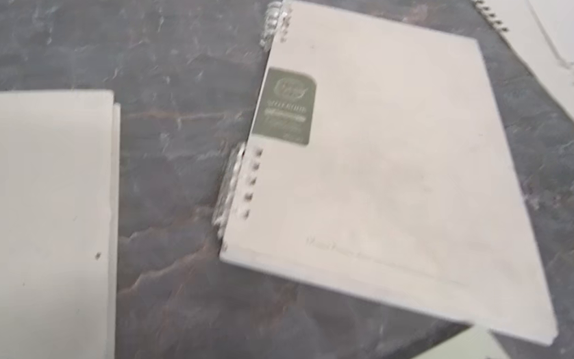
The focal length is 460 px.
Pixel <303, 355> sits 19.3 centimeters from the camera.
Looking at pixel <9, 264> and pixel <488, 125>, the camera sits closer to pixel <9, 264>.
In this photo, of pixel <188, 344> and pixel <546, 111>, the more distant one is pixel <546, 111>.
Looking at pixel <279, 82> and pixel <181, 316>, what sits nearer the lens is pixel <181, 316>.
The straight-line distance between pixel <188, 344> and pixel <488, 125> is 21.6 centimeters.
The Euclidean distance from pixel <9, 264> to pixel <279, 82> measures 17.5 centimeters.
